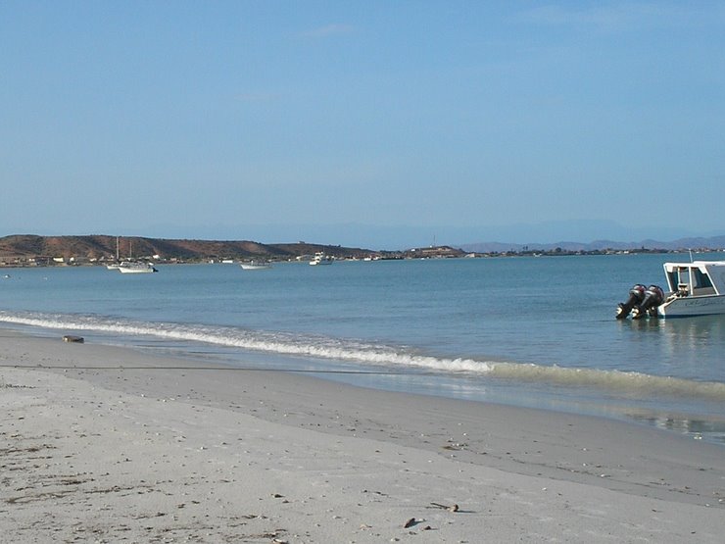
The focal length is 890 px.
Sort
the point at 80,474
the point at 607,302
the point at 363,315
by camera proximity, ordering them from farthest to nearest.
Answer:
the point at 607,302 → the point at 363,315 → the point at 80,474

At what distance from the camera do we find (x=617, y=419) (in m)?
13.2

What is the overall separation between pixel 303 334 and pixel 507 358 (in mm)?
9205

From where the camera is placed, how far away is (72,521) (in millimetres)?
6214

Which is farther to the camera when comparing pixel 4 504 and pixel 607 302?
pixel 607 302

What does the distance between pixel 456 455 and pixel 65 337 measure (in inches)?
742

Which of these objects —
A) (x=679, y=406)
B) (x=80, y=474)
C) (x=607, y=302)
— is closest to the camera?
(x=80, y=474)

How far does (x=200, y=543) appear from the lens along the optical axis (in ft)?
19.1

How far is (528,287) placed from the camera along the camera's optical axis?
6835cm

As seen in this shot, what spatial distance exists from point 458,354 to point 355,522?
16.3m

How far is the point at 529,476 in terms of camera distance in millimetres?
8521

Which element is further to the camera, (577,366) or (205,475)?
(577,366)

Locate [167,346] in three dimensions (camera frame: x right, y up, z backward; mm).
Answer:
(-5585, -2131, -25162)

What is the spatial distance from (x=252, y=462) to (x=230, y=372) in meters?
9.92

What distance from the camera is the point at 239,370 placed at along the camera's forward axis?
1857 centimetres

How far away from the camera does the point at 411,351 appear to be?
23.4 m

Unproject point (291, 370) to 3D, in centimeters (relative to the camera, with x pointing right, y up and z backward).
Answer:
(-157, -216, -1950)

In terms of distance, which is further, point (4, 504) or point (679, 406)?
point (679, 406)

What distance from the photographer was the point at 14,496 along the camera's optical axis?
6.84m

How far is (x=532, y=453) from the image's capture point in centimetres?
1008

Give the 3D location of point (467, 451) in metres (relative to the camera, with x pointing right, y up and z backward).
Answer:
(1.17, -1.99, -9.92)

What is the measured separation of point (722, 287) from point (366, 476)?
32.1 meters

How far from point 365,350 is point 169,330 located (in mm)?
10310
